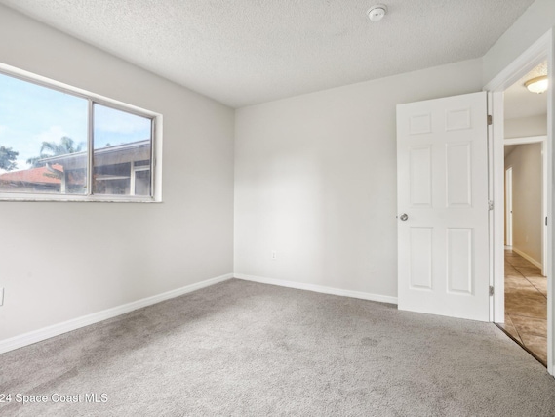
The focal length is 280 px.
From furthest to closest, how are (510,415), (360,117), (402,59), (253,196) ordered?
(253,196)
(360,117)
(402,59)
(510,415)

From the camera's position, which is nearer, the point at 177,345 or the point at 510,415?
the point at 510,415

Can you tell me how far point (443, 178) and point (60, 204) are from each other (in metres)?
3.32

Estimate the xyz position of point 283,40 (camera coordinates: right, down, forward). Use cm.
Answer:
(5, -143, 240)

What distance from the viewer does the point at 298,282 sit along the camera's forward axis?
3.60 metres

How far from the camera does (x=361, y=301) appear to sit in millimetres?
3049

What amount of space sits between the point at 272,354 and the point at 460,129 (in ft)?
8.23

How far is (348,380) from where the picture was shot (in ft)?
5.39

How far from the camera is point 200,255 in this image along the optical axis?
362 cm

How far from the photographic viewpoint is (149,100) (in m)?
3.02

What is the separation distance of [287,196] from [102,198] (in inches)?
79.7

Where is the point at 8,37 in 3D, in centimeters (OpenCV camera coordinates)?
(-189, -120, 207)

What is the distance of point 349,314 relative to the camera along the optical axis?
266 centimetres

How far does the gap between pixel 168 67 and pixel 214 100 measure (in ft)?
3.09

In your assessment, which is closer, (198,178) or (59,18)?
(59,18)

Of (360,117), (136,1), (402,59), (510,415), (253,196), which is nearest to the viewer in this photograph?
(510,415)

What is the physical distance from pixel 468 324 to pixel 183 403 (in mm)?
2329

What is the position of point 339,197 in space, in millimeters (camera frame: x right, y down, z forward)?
(741, -127, 3308)

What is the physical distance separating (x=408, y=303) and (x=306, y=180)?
5.82 ft

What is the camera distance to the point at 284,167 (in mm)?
3722

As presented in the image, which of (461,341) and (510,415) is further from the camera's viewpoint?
(461,341)

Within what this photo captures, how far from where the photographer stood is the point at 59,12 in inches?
82.7

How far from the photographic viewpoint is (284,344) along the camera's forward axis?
2.11 m
